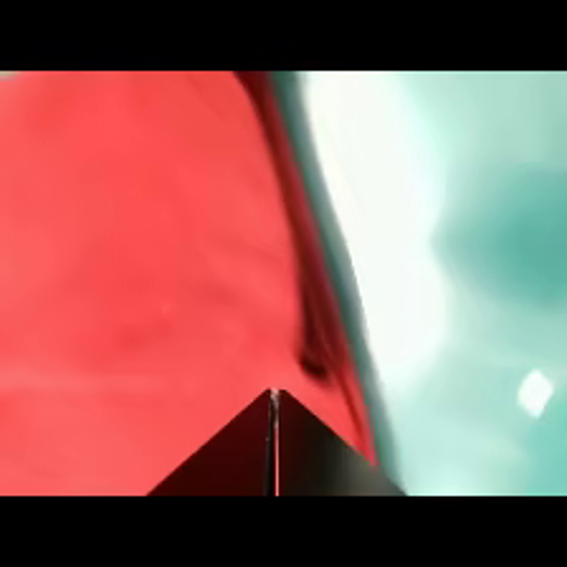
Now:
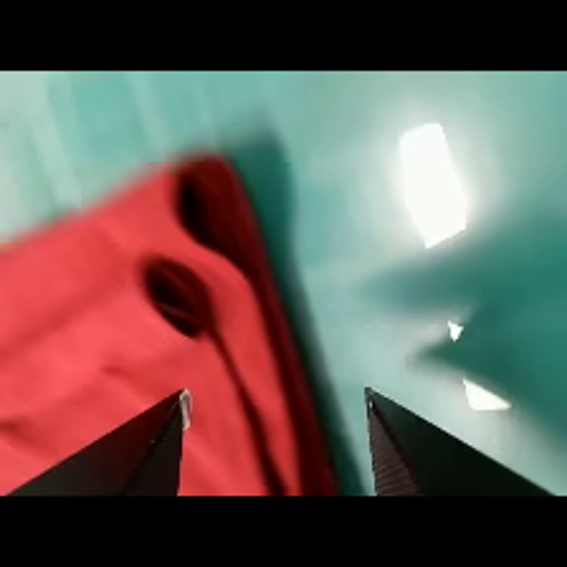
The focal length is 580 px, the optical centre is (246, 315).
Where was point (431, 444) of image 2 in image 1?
on the gripper
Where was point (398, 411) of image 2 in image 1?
on the gripper
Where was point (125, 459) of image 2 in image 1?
on the gripper
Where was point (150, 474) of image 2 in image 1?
on the gripper
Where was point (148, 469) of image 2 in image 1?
on the gripper
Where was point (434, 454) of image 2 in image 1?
on the gripper
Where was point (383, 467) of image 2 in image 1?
on the gripper
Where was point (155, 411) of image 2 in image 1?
on the gripper
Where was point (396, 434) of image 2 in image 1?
on the gripper
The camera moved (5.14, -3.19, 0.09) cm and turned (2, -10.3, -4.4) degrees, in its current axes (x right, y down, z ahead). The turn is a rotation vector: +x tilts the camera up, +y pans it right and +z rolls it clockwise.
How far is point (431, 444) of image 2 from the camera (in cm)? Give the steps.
In image 1: it moves with the camera, so can't triangulate
Estimated depth ≈ 12.4 cm
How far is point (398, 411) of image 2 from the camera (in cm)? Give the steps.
In image 1: it moves with the camera, so can't triangulate
Estimated depth ≈ 14.5 cm
